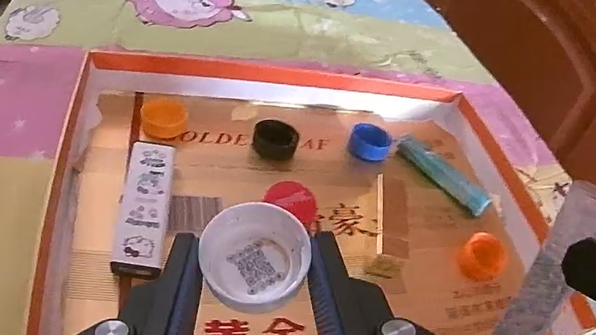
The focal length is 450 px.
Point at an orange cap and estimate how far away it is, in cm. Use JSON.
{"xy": [164, 118], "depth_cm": 28.0}
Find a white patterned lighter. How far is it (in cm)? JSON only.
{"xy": [145, 208], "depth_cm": 21.8}
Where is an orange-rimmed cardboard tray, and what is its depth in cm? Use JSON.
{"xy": [262, 74], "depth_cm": 31.7}
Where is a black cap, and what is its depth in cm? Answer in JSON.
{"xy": [278, 140], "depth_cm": 29.7}
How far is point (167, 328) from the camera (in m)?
0.08
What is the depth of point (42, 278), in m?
0.17
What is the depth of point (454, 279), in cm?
23.8
